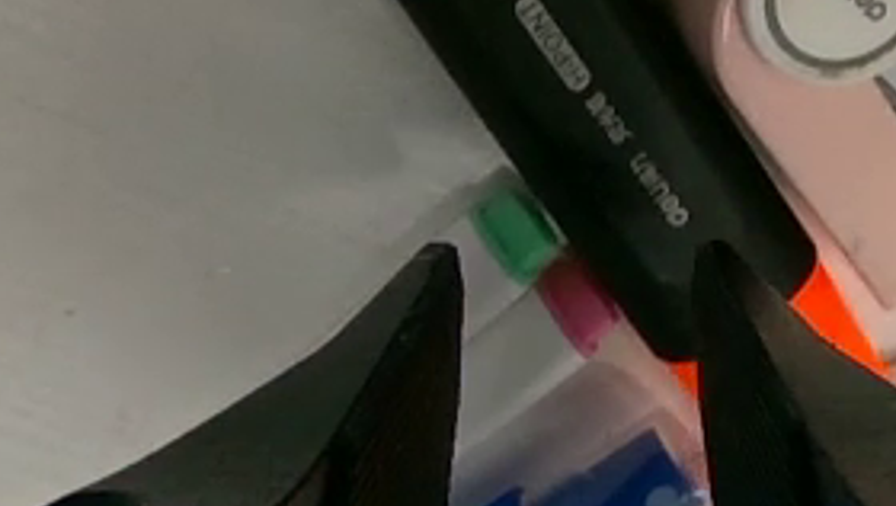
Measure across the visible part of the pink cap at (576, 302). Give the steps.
True size: about 1.2 cm
Endpoints: (551, 268), (602, 338)
Size in pixels = sqrt((602 - 551)^2 + (338 - 268)^2) = 87 px
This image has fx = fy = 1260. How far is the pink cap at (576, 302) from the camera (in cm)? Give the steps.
Distance from the camera = focal length * true size / size in pixels = 1260 * 1.2 / 87 = 17.4 cm
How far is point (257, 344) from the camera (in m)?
0.17
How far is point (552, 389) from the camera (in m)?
0.18
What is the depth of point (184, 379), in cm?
16.8
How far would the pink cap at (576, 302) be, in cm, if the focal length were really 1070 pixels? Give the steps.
Distance from the camera = focal length * true size / size in pixels = 1070 * 1.2 / 87 = 14.8 cm
